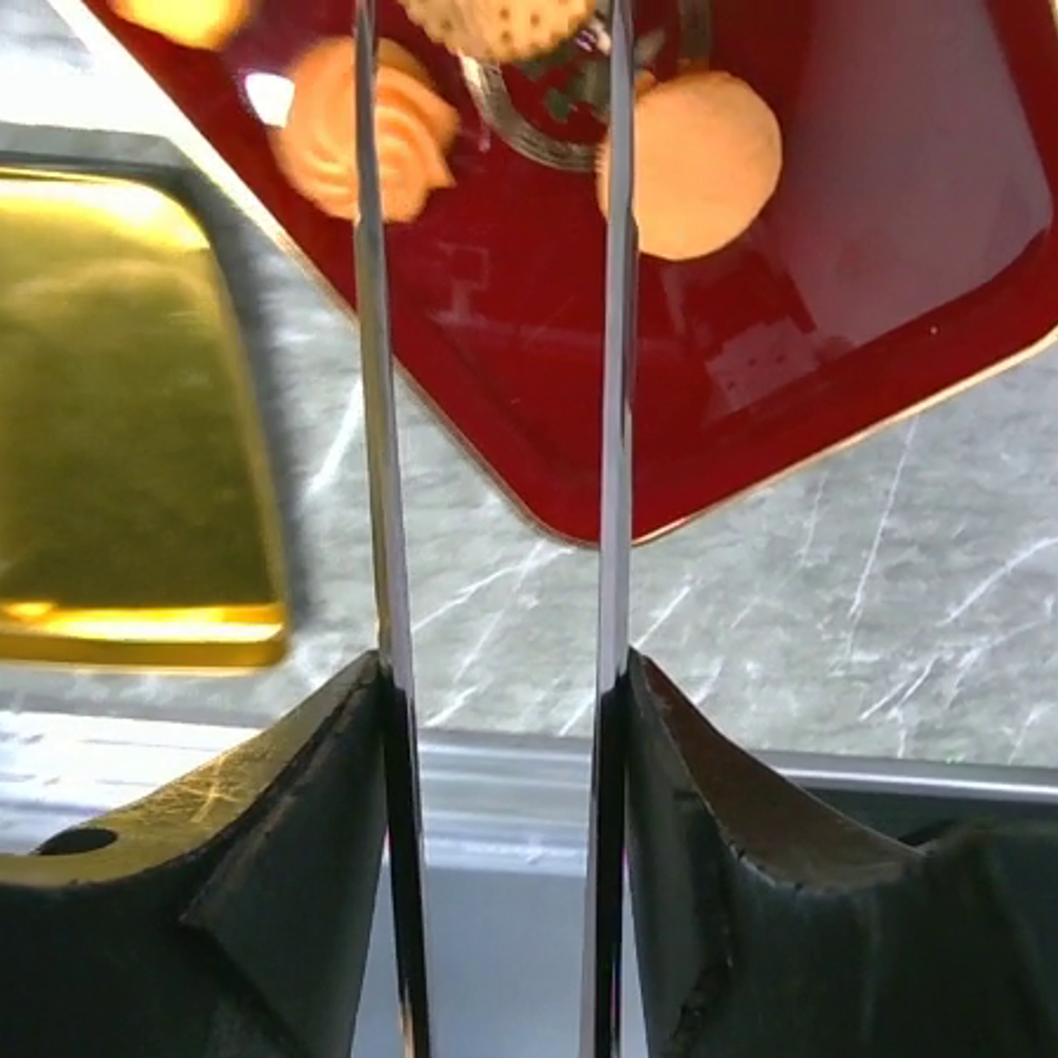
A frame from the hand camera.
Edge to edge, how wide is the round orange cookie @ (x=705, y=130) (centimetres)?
3.4 cm
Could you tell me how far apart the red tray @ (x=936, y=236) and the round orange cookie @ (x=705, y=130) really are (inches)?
2.7 in
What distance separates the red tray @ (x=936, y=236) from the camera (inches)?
9.2 in
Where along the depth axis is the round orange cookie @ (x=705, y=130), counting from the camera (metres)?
0.211 m
